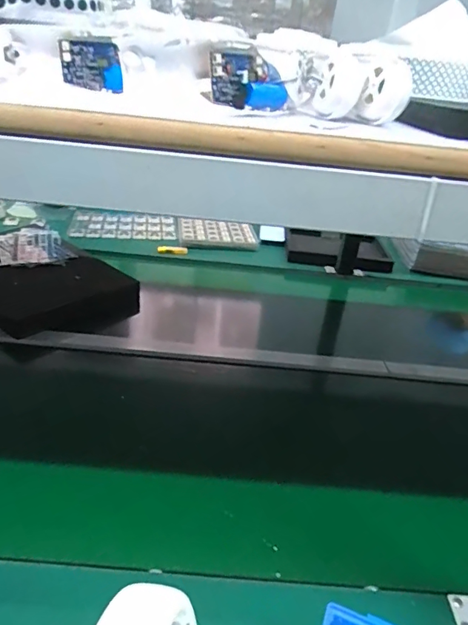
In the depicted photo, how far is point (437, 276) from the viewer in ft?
4.517

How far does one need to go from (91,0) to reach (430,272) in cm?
111.3

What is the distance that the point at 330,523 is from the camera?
58.0 cm

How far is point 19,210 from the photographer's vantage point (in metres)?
1.471

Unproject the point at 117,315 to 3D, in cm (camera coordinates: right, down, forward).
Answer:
(-25.5, 0.6, 100.8)

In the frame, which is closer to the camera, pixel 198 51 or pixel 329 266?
pixel 198 51

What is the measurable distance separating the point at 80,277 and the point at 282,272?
1.935 feet

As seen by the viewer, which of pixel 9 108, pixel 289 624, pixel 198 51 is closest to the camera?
pixel 9 108

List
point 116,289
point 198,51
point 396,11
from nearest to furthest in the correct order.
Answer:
1. point 198,51
2. point 116,289
3. point 396,11

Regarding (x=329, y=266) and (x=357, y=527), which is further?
(x=329, y=266)

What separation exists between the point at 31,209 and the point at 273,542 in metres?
1.315

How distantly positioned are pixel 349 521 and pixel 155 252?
945mm

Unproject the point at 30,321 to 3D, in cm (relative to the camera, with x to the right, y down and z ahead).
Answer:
(-39.7, 1.8, 89.4)

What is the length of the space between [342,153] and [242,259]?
3.560 feet

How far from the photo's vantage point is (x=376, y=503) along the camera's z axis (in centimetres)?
60.5

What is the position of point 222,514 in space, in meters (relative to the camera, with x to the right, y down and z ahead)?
(-0.014, 0.253, 0.576)

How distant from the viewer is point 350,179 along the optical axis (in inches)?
11.73

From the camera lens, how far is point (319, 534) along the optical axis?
0.569 meters

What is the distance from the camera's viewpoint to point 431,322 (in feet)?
6.271

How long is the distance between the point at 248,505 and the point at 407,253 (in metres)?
1.029

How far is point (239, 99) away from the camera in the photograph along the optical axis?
14.02 inches

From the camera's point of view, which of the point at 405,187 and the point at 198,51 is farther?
the point at 198,51

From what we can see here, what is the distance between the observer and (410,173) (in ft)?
0.953
